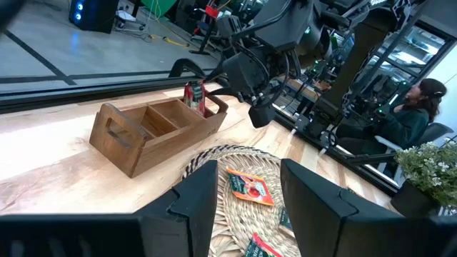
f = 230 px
Is the brown wooden compartment tray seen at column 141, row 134 inside 400 millimetres of the manipulator's finger tips?
[A] No
[B] Yes
[B]
